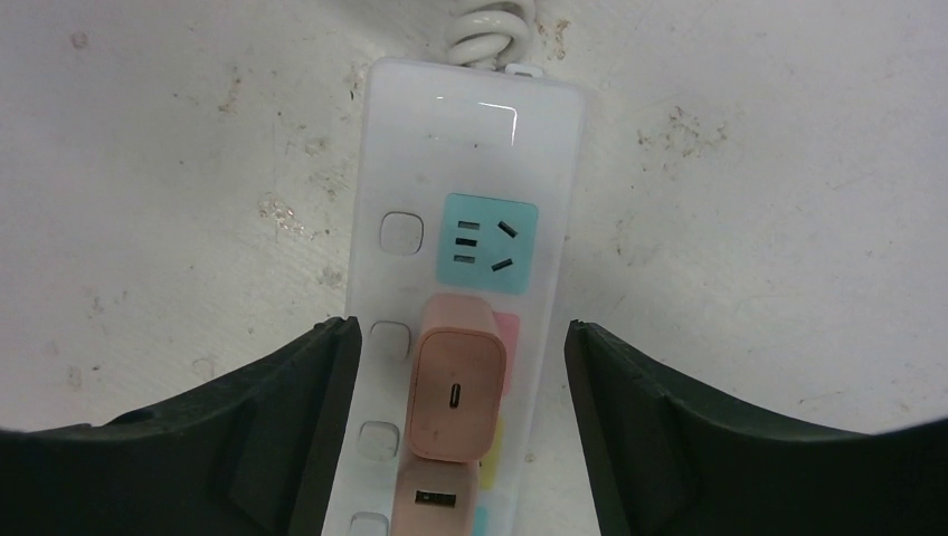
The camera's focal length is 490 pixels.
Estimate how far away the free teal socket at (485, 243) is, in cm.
18.2
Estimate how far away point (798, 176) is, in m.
0.207
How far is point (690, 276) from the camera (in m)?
0.215
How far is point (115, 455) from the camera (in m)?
0.048
